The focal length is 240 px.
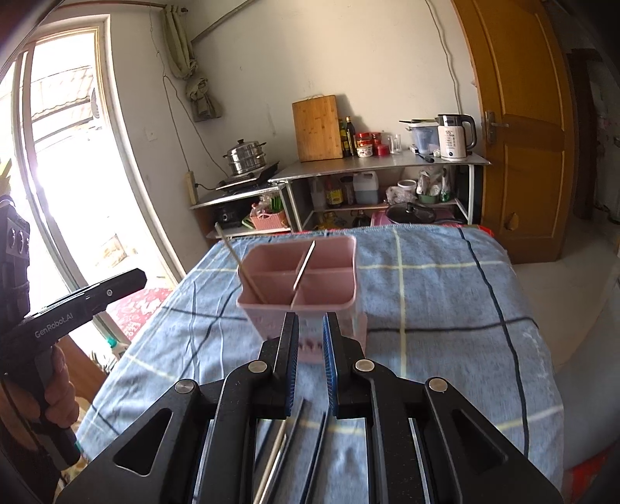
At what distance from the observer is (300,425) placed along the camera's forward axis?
234 millimetres

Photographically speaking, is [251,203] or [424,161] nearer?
[424,161]

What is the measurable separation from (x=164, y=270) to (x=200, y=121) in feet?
3.832

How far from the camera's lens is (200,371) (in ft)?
1.072

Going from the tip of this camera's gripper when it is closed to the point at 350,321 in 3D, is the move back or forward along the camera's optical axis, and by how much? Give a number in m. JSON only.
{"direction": "forward", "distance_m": 0.128}

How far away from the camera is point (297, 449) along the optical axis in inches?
8.20

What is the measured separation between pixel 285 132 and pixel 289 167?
0.995ft

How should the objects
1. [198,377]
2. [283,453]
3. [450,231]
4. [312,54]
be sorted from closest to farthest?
[283,453], [198,377], [450,231], [312,54]

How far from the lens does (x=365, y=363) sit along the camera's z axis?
7.7 cm

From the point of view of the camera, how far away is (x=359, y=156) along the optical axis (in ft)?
4.470

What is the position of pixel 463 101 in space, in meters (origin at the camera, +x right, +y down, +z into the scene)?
(1.004, -1.028, 1.037)

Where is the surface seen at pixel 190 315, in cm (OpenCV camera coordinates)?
(-25.2, 11.8, 45.5)

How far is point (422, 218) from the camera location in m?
1.220

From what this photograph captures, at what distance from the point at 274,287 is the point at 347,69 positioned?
1556mm

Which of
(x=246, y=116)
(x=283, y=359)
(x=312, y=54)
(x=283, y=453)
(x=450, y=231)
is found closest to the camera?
(x=283, y=359)

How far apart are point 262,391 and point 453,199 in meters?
1.611

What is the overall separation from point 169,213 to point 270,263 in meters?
1.353

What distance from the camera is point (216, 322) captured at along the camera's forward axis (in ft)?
1.381

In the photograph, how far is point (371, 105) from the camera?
4.155 feet

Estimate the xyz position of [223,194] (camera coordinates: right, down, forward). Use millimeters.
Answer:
(-548, -421, 1431)

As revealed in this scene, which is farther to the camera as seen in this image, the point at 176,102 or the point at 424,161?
the point at 176,102

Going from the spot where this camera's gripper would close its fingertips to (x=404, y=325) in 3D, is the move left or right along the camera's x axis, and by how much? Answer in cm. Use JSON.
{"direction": "right", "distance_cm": 14.0}

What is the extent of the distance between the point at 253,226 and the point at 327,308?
1.345m

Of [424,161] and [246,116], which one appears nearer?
[424,161]

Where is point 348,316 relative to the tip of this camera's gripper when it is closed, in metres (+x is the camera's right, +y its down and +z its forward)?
(0.042, 0.025, 0.123)

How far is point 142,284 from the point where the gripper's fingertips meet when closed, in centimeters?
14.4

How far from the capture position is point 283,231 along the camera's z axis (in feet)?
4.826
